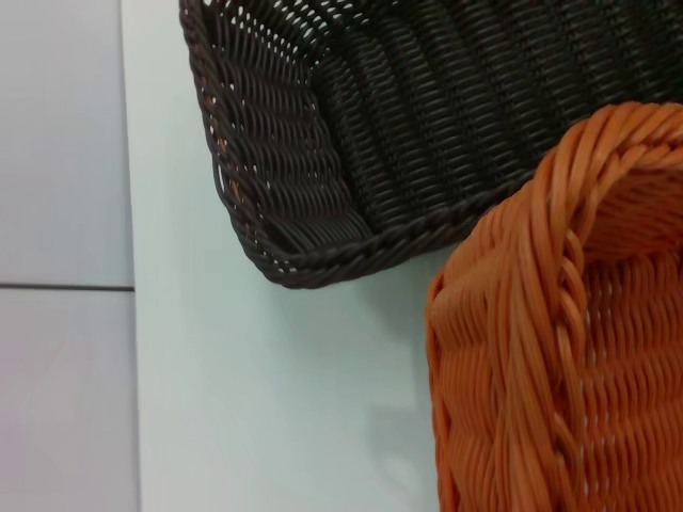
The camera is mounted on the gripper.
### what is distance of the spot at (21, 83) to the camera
Depth: 16.5 inches.

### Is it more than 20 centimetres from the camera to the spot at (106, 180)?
Yes.

